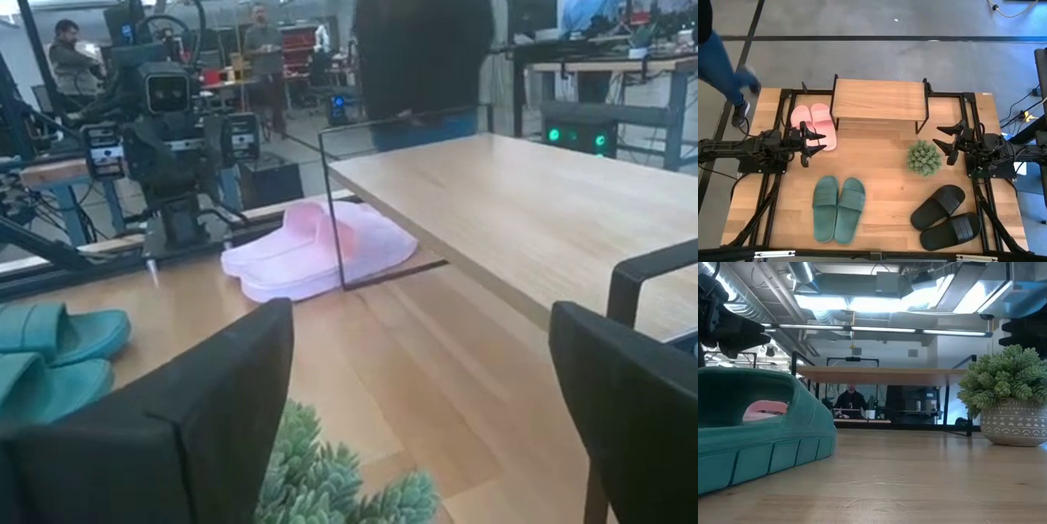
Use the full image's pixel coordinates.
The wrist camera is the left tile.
- EE-frame delta to the plant near 335,479: Left by 3 cm, down by 8 cm, forward by 3 cm.
